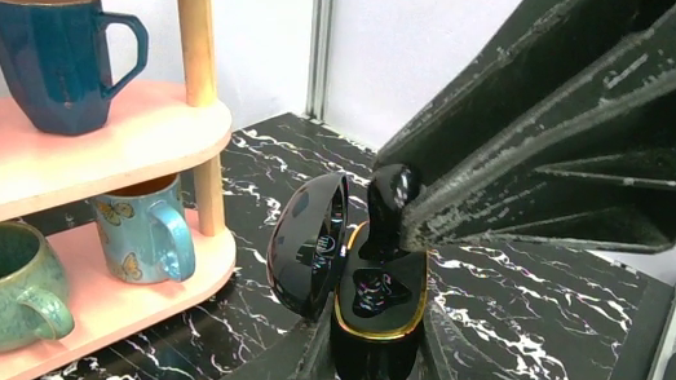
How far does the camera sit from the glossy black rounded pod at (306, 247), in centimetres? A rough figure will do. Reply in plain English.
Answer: The estimated depth of the glossy black rounded pod at (306, 247) from the camera is 12 centimetres.
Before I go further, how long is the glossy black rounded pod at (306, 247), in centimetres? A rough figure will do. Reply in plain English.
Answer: End to end, the glossy black rounded pod at (306, 247) spans about 3 centimetres.
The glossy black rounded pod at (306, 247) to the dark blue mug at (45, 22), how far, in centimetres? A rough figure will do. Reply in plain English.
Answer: The dark blue mug at (45, 22) lies at a distance from the glossy black rounded pod at (306, 247) of about 38 centimetres.
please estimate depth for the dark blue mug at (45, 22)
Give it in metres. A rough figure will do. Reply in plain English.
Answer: In camera coordinates, the dark blue mug at (45, 22) has a depth of 0.37 metres.
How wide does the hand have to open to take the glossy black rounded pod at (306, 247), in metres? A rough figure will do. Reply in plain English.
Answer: The glossy black rounded pod at (306, 247) is approximately 0.02 metres in width.
